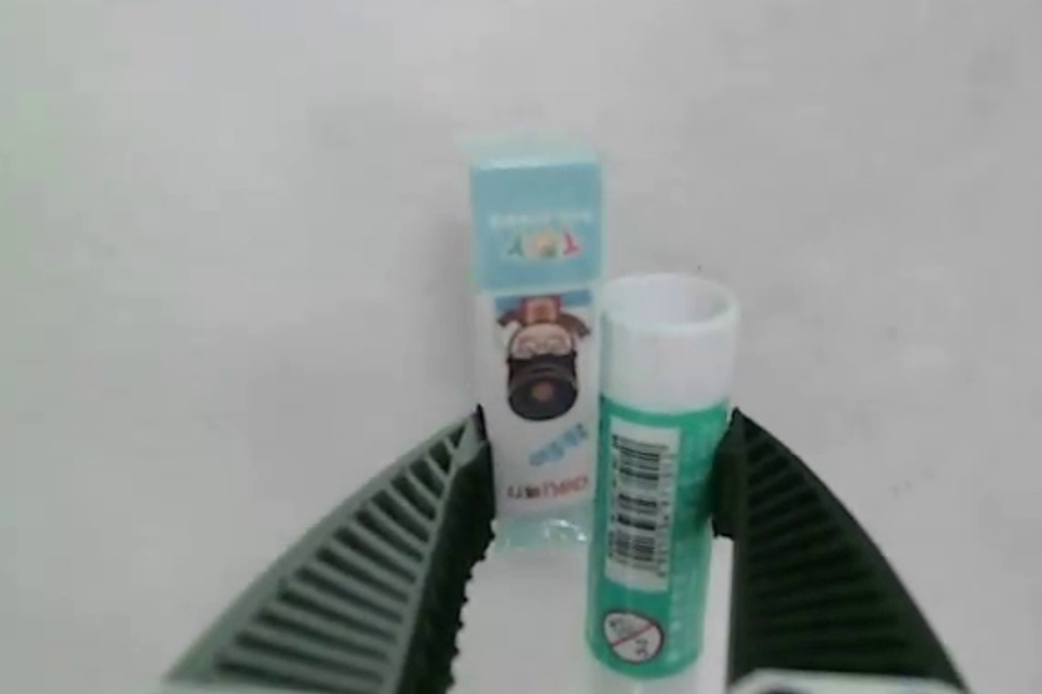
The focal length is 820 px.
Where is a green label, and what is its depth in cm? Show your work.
Pixel: (653, 495)
Opposite edges: (593, 533), (710, 541)
Size in pixels = √((710 - 593)² + (541 - 533)²) = 117 px
Physical size ≈ 1.8 cm
Distance from the camera = focal length · physical size / size in pixels = 820 · 1.8 / 117 = 12.6 cm
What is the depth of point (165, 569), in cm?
17.6
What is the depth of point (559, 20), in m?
0.132
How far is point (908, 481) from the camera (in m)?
0.167
